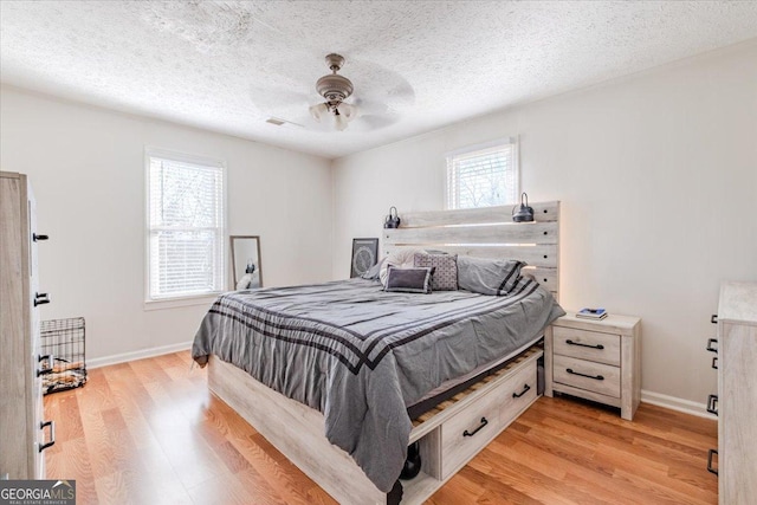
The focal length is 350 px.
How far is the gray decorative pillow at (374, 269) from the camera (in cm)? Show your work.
Edge pixels: (361, 277), (387, 257)
True size ≈ 35.4 cm
Size in pixels = √((387 − 361)² + (277 − 257)²) = 33 px
Depth = focal length × true size / size in pixels = 350 × 35.4 / 33 = 375.5 cm
